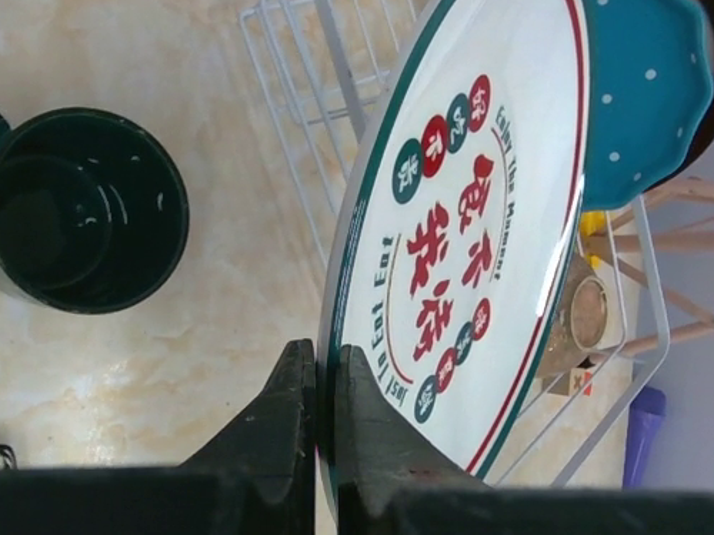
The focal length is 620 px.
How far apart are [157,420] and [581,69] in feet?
0.97

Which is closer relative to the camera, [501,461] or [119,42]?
[119,42]

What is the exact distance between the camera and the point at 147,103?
1.192 feet

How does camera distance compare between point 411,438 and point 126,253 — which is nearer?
point 411,438

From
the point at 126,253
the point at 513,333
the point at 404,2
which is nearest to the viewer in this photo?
the point at 513,333

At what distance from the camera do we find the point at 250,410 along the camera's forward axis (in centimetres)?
9.8

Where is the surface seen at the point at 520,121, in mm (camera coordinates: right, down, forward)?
(59, -53, 228)

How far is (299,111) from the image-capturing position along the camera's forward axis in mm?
435

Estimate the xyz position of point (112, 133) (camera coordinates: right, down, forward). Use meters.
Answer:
(-0.111, -0.061, 0.275)

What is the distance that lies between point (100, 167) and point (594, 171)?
1.223 feet

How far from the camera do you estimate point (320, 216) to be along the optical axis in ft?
1.49

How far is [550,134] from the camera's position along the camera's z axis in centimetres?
24.7

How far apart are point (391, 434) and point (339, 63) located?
0.27 metres

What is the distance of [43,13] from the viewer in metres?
0.32

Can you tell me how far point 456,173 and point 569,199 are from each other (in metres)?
0.09

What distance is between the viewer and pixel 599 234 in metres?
0.63

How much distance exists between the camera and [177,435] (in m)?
0.38

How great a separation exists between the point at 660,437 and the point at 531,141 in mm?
728

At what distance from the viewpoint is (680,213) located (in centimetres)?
67.0

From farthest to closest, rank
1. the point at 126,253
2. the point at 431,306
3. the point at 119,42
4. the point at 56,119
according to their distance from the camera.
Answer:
the point at 119,42 > the point at 126,253 > the point at 56,119 > the point at 431,306

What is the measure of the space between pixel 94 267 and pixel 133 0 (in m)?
0.16

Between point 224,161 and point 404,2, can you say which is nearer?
point 224,161

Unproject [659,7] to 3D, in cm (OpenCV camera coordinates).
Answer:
(20.8, -18.0, 43.8)
